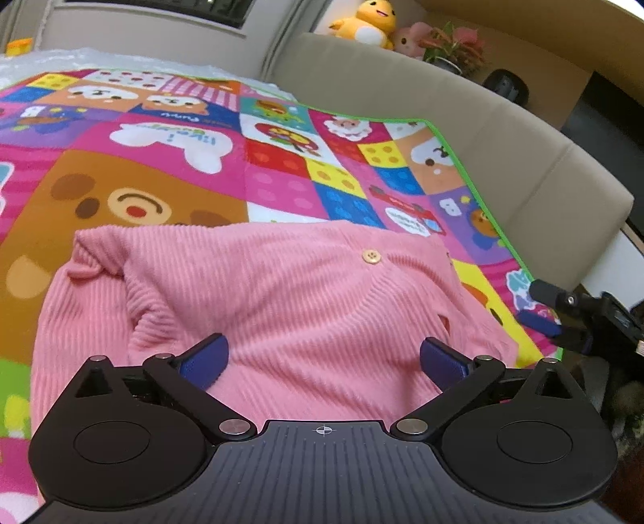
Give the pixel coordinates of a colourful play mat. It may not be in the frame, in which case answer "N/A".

[170, 168]

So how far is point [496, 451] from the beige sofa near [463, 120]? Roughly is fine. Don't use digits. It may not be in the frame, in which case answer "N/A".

Seventy-one centimetres.

